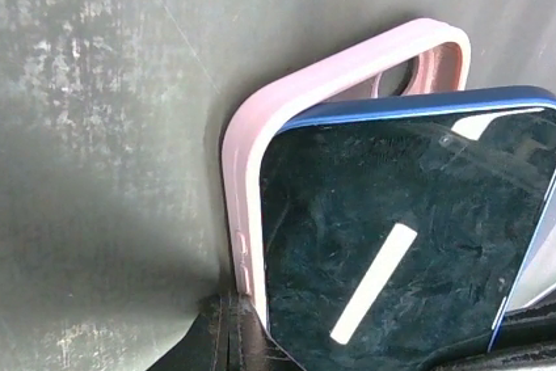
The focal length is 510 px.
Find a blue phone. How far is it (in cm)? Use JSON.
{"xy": [404, 202], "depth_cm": 12.7}
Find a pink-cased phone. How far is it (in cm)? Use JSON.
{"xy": [436, 45], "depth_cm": 13.2}
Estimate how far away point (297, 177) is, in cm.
11.7
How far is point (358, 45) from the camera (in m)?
0.12
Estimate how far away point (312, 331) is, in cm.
15.0
